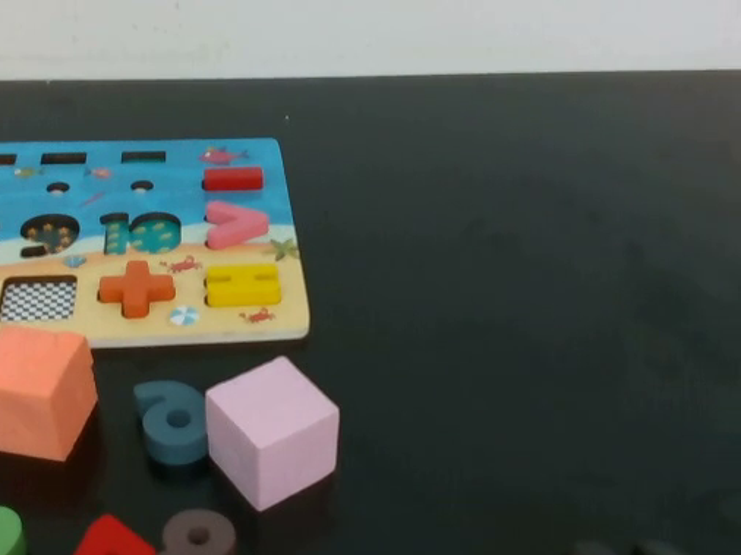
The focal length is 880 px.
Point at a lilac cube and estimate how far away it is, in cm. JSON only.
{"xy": [270, 429], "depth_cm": 33.3}
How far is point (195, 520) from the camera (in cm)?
32.8
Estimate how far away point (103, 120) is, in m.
0.60
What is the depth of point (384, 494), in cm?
35.7
